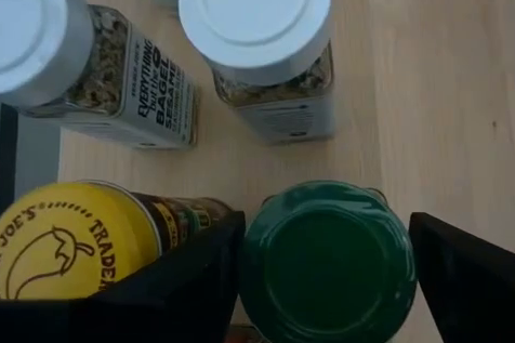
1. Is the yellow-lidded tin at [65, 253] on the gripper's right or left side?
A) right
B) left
B) left
